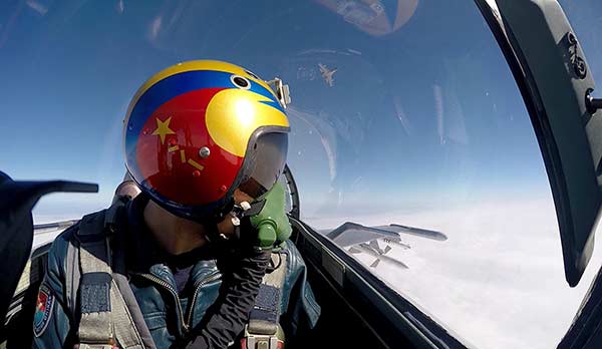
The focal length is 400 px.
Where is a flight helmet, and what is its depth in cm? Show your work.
Location: (206, 136)
Endpoints: (125, 160), (284, 114)
Span in pixels = sqrt((284 - 125)**2 + (160 - 114)**2) = 166 px
Actual span ~ 28.1 cm
Depth = focal length * actual span / span in pixels = 400 * 28.1 / 166 = 67.7 cm
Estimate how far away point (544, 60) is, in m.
0.467
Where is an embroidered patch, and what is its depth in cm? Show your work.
Location: (42, 310)
Endpoints: (38, 336), (46, 286)
Span in pixels = sqrt((46 - 38)**2 + (336 - 286)**2) = 51 px
Actual span ~ 8.3 cm
Depth = focal length * actual span / span in pixels = 400 * 8.3 / 51 = 65.1 cm
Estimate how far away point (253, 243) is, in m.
0.732
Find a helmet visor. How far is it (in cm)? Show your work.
Location: (265, 163)
Endpoints: (250, 196), (279, 132)
Span in pixels = sqrt((279 - 250)**2 + (196 - 132)**2) = 70 px
Actual span ~ 12.5 cm
Depth = focal length * actual span / span in pixels = 400 * 12.5 / 70 = 71.4 cm
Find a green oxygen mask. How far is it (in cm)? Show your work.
Location: (269, 219)
Endpoints: (270, 250), (272, 187)
Span in pixels = sqrt((272 - 270)**2 + (250 - 187)**2) = 63 px
Actual span ~ 11.9 cm
Depth = focal length * actual span / span in pixels = 400 * 11.9 / 63 = 75.6 cm
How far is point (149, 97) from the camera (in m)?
0.694
